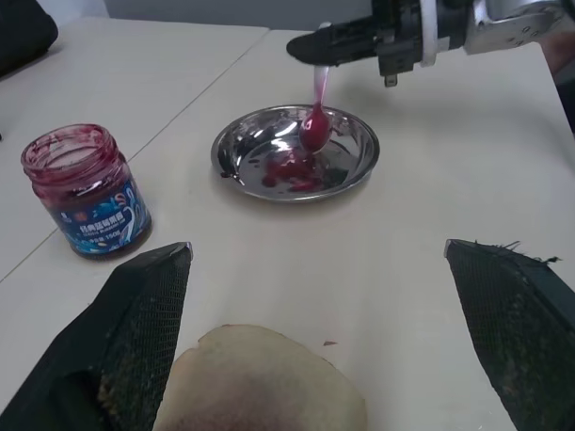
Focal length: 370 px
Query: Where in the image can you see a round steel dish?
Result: column 360, row 166
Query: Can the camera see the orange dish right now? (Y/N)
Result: N
